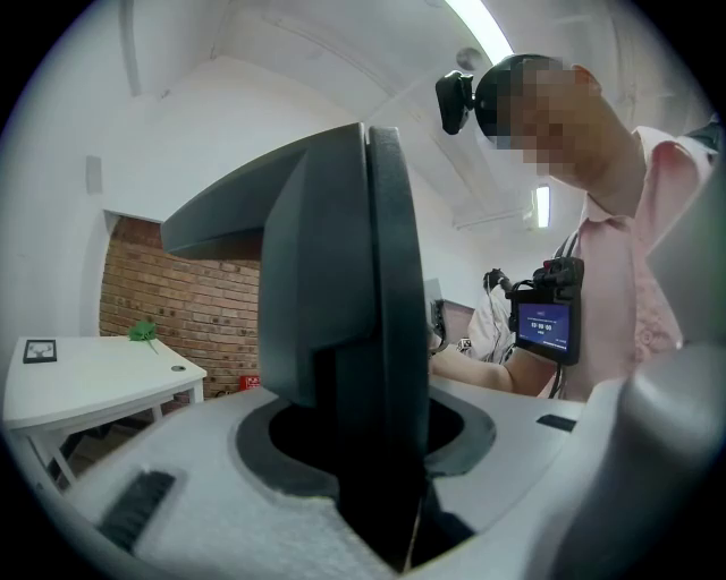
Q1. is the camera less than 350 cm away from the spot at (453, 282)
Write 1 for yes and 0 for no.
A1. 1

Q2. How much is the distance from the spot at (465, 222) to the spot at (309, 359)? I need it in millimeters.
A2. 3426 mm

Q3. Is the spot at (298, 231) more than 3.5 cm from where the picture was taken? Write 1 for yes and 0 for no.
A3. 1

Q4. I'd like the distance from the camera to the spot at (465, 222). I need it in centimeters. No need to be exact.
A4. 268 cm

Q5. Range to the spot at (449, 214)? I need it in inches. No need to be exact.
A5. 107 in

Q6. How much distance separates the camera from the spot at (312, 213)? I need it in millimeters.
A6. 72 mm

